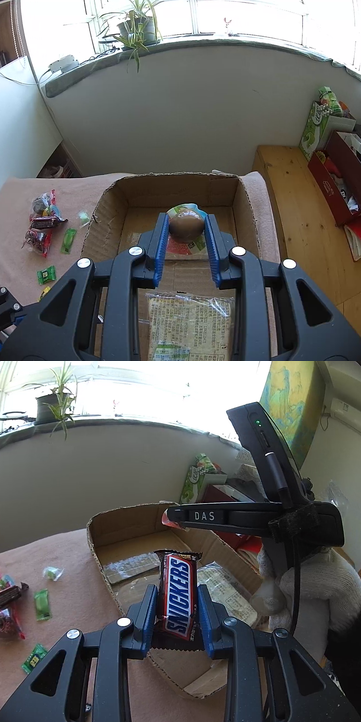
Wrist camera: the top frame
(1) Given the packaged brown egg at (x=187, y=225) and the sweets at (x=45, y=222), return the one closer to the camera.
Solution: the packaged brown egg
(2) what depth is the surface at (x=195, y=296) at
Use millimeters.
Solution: 135 mm
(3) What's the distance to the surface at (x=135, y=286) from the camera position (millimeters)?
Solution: 67 mm
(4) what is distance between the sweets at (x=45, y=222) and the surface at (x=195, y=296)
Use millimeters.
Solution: 263 mm
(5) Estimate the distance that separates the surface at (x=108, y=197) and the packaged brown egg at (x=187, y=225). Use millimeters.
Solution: 134 mm
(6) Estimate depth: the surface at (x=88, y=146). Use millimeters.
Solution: 761 mm
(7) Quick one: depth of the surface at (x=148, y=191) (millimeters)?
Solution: 226 mm
